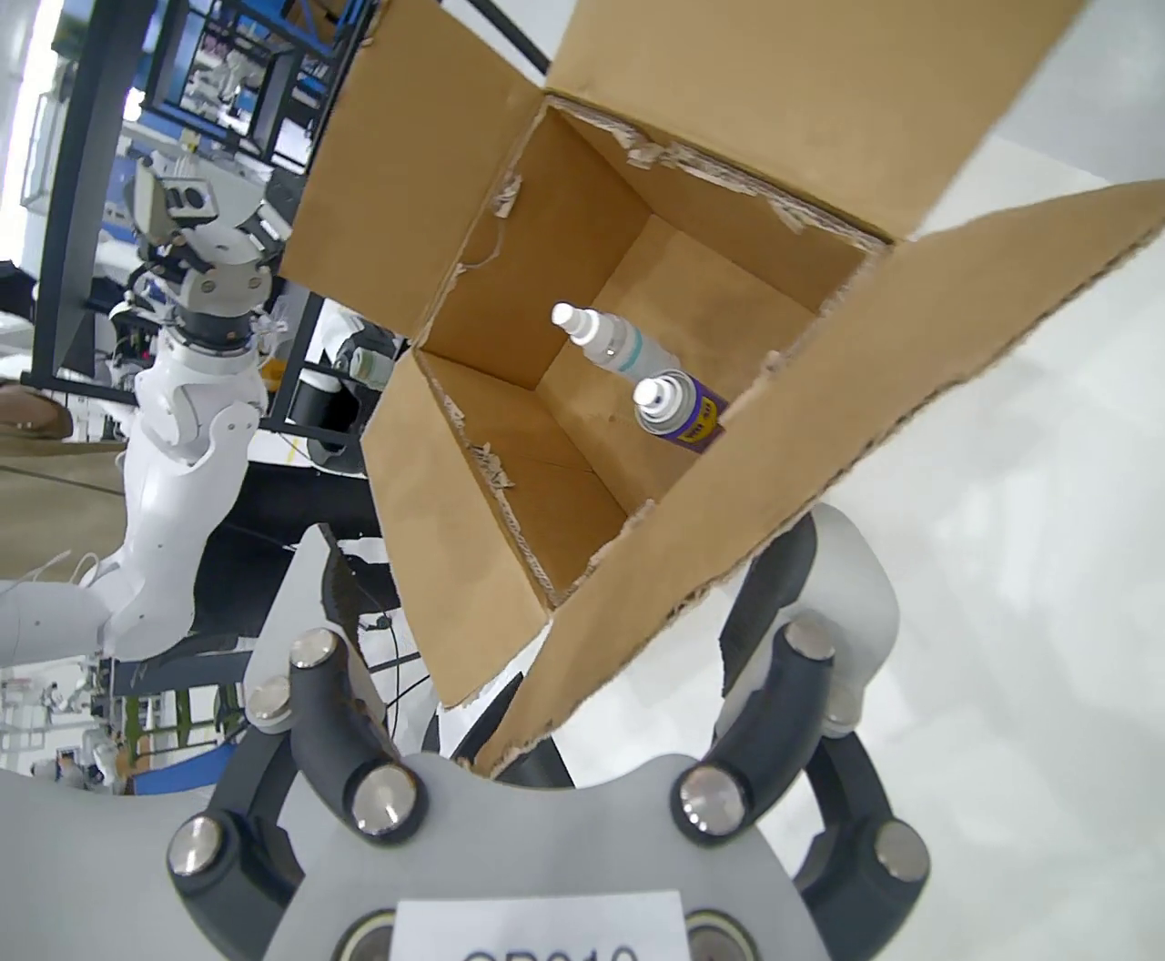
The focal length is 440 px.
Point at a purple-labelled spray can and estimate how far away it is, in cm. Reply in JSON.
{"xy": [678, 410], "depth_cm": 27.7}
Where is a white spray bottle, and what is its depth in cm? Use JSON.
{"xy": [605, 338], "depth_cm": 31.9}
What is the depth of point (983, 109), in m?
0.134
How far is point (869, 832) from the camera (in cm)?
6.1
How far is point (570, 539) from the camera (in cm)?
31.9
